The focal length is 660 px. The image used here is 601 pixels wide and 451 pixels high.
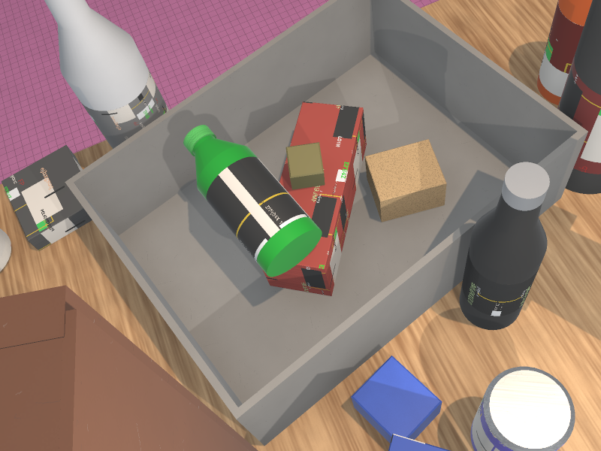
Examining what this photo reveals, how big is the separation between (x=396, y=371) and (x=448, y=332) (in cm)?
8.7

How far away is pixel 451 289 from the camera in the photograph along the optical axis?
26.45 inches

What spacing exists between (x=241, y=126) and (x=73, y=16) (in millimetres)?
238

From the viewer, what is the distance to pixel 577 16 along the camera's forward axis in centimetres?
64.5

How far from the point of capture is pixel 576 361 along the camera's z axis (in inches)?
24.49

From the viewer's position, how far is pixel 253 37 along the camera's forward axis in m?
1.963

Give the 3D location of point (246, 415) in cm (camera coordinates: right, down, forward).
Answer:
(-4.4, 15.2, 52.9)

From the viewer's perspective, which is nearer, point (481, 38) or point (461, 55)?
point (461, 55)

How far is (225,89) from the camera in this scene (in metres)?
0.703

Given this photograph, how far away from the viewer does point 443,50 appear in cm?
69.9

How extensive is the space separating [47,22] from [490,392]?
6.681 ft

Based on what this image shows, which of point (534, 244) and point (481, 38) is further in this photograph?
point (481, 38)

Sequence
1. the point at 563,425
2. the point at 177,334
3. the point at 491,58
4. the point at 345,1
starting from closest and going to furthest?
the point at 563,425 < the point at 177,334 < the point at 345,1 < the point at 491,58

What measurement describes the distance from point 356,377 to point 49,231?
382 millimetres

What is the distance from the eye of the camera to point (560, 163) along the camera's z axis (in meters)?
0.611

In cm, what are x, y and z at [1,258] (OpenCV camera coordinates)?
(-33.8, 3.7, 74.5)

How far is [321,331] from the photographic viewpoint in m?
0.668
